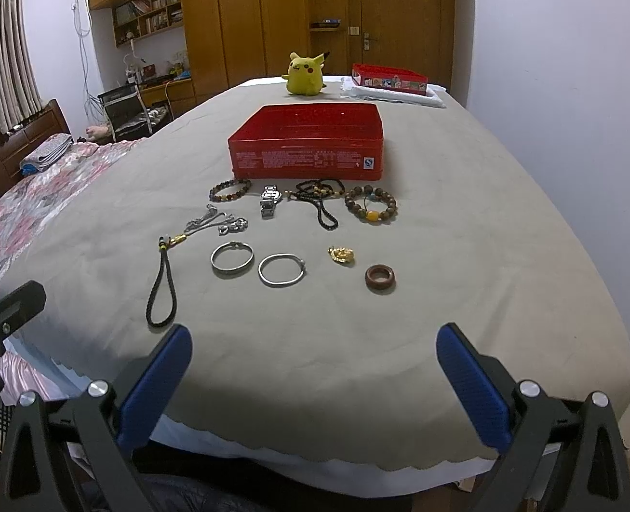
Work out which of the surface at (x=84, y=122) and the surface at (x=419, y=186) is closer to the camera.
The surface at (x=419, y=186).
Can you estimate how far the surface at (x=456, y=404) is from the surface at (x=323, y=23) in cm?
261.4 centimetres.
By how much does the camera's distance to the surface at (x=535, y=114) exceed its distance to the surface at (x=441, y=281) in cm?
76.8 centimetres.
